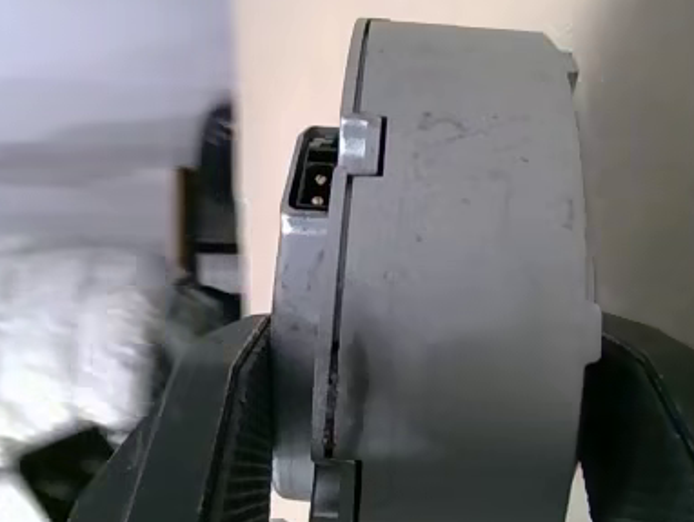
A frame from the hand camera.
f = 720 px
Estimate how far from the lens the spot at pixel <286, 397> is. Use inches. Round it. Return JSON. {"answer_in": 3}
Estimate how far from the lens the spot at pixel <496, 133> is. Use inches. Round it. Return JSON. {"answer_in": 3}
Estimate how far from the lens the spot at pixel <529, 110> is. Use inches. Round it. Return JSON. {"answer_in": 4}
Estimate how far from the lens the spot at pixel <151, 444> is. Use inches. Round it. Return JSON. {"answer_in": 3}
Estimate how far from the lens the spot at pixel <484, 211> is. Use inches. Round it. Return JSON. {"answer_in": 3}
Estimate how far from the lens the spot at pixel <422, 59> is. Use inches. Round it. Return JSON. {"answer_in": 4}
